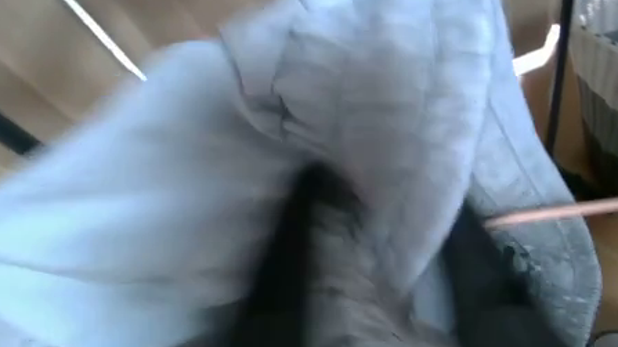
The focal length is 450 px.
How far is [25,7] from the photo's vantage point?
0.496m

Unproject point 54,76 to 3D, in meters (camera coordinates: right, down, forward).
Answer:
(-0.300, -0.114, 0.552)

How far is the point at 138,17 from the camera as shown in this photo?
0.571 meters

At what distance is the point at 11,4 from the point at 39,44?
0.156 feet

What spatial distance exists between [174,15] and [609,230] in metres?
1.020

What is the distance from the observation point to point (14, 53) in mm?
517

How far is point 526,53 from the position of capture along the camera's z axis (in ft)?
3.741

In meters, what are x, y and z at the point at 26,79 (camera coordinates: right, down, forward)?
(-0.326, -0.108, 0.542)

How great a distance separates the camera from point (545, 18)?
42.69 inches

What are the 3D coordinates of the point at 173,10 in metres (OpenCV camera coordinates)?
(-0.173, -0.209, 0.594)

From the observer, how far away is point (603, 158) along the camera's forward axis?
969 mm

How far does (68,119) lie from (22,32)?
4.84 inches

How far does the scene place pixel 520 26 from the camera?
1.061 meters

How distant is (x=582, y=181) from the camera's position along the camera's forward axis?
1047mm

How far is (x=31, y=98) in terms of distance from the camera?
0.560 meters
